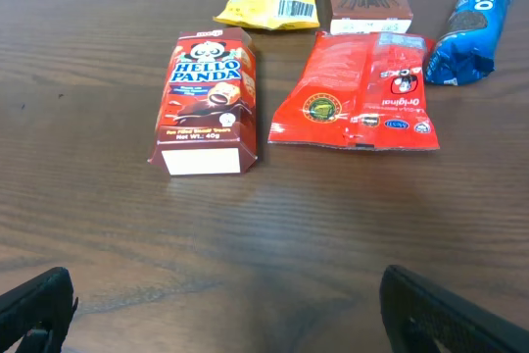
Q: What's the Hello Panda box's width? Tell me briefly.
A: Around 7.0 cm, I'd say.
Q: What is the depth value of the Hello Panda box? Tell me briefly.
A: 21.3 cm.
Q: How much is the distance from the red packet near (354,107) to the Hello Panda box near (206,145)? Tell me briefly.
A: ~11.2 cm
